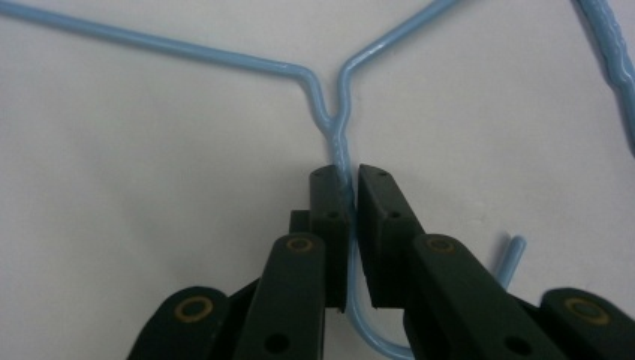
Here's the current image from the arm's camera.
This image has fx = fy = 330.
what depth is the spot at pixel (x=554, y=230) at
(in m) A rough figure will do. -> 0.11
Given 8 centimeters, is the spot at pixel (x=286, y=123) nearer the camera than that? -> No.
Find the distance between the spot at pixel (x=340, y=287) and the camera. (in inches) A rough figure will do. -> 3
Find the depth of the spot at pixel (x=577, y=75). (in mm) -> 110
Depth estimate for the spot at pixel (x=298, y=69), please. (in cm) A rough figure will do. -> 11
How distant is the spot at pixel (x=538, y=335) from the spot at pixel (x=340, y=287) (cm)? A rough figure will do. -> 4
